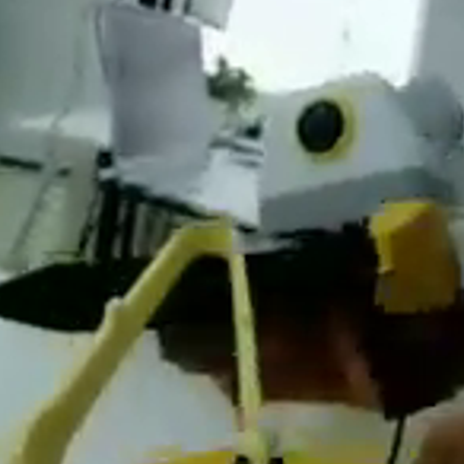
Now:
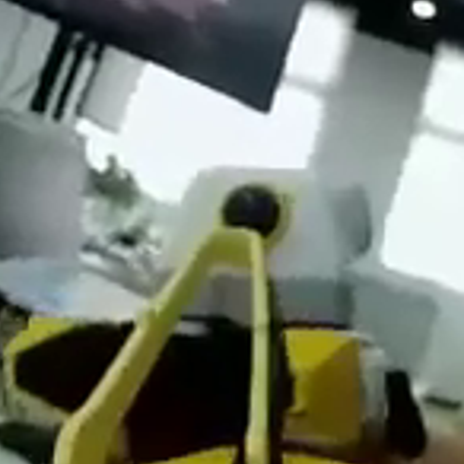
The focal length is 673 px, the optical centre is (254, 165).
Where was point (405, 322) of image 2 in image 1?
out of view
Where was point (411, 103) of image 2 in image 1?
out of view
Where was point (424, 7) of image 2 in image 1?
out of view
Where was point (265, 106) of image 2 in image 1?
out of view
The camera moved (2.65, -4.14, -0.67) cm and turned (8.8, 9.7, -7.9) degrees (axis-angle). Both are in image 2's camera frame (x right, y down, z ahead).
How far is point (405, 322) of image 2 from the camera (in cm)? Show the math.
In image 1: out of view, so can't triangulate
Depth ≈ 332.8 cm
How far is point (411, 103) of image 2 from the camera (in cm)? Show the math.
In image 1: out of view, so can't triangulate
Depth ≈ 457.9 cm
